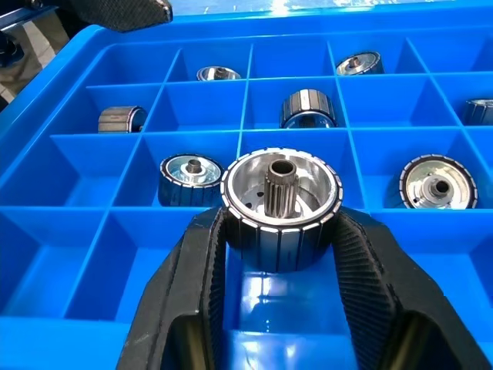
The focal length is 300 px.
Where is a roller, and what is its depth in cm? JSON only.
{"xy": [281, 206], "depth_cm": 8.9}
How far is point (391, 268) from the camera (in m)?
0.065
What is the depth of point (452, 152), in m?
0.151
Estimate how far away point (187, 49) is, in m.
0.216
